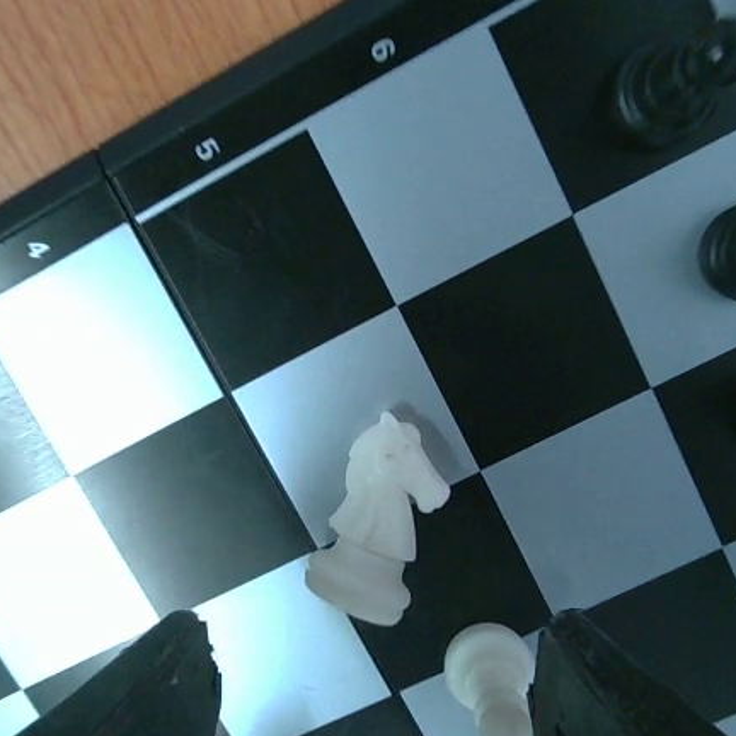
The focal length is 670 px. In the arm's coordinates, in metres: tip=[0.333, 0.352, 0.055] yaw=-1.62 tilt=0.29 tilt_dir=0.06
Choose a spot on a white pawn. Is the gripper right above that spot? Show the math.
White pawn: at (488, 660)
Where the gripper would land: (374, 617)
Error right in the image ≈ 0.020 m
Error up in the image ≈ -0.011 m
Image right, in the arm's axes = (cos(yaw), sin(yaw)) = (cos(-1.62), sin(-1.62)) = (-0.049, -0.999)
Image up, in the arm's axes = (-sin(yaw), cos(yaw)) = (0.999, -0.049)
Move = error right · image right + error up · image up = 0.020 · (-0.049, -0.999) + (-0.011) · (0.999, -0.049) = (-0.012, -0.019) m
Target = tip + move = (0.333, 0.352) + (-0.012, -0.019) = (0.321, 0.333) m
Distance to move = √((-0.012)² + (-0.019)²) = 0.022 m
Lined up (within 0.02 m)? 0.022 ≥ 0.02, so no
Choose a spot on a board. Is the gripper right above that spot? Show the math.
Board: at (94, 409)
Where the gripper would land: (374, 617)
Error right in the image ≈ -0.050 m
Error up in the image ≈ 0.030 m
Image right, in the arm's axes = (cos(yaw), sin(yaw)) = (cos(-1.62), sin(-1.62)) = (-0.049, -0.999)
Image up, in the arm's axes = (-sin(yaw), cos(yaw)) = (0.999, -0.049)
Move = error right · image right + error up · image up = -0.050 · (-0.049, -0.999) + 0.030 · (0.999, -0.049) = (0.032, 0.048) m
Target = tip + move = (0.333, 0.352) + (0.032, 0.048) = (0.365, 0.400) m
Distance to move = √(0.032² + 0.048²) = 0.058 m
Lined up (within 0.02 m)? 0.058 ≥ 0.02, so no
